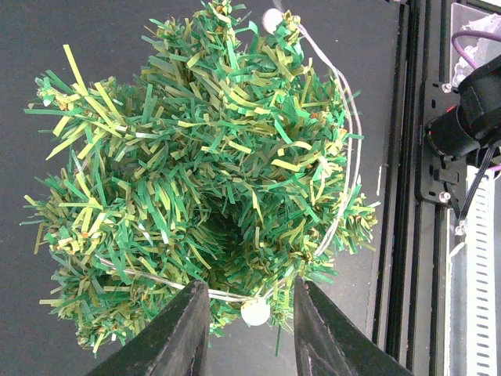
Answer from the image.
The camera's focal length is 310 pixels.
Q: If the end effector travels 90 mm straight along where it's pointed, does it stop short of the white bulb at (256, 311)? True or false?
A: False.
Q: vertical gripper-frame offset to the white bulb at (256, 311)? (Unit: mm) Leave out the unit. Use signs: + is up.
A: -52
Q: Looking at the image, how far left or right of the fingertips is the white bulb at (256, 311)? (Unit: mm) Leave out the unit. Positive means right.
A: +1
